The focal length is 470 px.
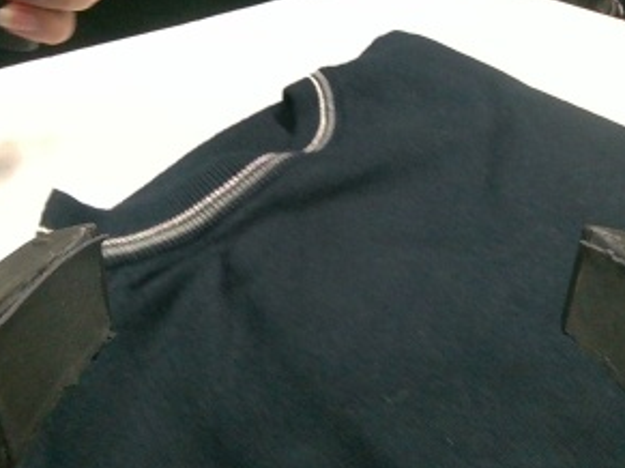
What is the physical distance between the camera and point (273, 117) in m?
0.27

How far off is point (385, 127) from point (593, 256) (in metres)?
0.17

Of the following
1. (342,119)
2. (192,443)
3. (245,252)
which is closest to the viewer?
(192,443)

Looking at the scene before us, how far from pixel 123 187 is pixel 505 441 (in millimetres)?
205

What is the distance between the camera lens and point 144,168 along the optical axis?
0.824ft

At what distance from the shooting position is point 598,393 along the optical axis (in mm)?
152

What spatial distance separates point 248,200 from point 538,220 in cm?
12.9

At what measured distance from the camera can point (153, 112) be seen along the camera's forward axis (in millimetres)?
291

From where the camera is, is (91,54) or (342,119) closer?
(342,119)

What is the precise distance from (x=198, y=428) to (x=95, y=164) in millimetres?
173

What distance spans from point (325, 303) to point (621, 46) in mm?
341

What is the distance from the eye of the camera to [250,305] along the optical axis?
17.3cm

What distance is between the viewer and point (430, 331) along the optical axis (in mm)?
168

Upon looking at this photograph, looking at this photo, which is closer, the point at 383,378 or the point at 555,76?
the point at 383,378

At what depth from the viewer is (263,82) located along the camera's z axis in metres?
0.31

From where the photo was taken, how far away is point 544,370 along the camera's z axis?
0.16 m

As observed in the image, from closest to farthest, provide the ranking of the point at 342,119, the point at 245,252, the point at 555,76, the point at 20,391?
the point at 20,391 → the point at 245,252 → the point at 342,119 → the point at 555,76

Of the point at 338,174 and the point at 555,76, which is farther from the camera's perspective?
the point at 555,76

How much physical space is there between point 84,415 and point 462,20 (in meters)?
0.39

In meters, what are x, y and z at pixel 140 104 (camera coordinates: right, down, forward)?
(-0.112, -0.085, 0.298)

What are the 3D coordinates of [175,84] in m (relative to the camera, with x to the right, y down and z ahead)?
(-0.095, -0.103, 0.316)

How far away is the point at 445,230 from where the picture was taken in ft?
0.67

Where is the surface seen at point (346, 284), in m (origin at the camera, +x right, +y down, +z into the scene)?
(0.013, 0.020, 0.182)
